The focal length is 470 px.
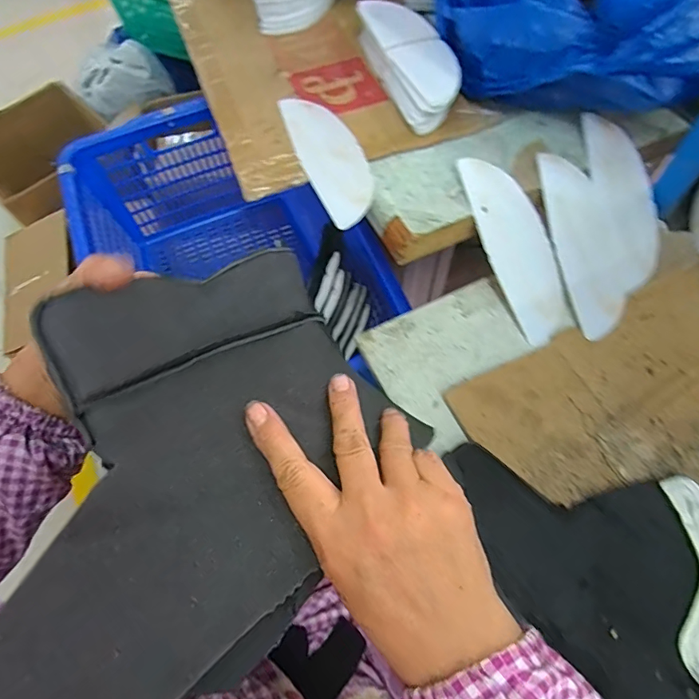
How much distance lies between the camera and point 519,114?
0.569 m

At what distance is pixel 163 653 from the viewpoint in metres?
0.200

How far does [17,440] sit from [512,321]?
44.9cm

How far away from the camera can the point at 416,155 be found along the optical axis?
21.60 inches

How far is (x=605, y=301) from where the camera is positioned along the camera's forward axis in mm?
499

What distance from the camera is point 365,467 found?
24.1 cm

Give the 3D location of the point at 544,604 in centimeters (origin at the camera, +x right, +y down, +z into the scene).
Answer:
(14.8, 19.4, 35.8)

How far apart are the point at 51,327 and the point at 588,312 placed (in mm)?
479

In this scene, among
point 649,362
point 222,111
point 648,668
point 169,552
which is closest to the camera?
point 169,552

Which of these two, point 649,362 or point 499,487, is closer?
point 499,487

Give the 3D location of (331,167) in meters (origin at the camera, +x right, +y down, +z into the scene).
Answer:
(-0.020, -0.204, 0.528)

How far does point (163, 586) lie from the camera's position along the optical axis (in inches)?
8.44

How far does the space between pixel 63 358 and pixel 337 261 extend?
0.501m

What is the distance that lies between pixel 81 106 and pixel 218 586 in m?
1.463

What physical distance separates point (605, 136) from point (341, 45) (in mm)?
367

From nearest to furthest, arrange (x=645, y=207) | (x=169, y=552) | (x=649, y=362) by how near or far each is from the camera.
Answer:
(x=169, y=552)
(x=649, y=362)
(x=645, y=207)

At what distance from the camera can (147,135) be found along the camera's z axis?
838 mm

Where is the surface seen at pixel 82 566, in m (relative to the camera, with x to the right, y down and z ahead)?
(-0.117, 0.095, 0.207)

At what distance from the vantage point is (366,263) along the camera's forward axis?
2.422 feet

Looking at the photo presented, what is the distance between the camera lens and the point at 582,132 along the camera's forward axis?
549mm

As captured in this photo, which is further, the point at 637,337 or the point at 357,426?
the point at 637,337

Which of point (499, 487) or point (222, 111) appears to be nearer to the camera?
point (499, 487)

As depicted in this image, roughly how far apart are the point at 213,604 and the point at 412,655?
3.70 inches
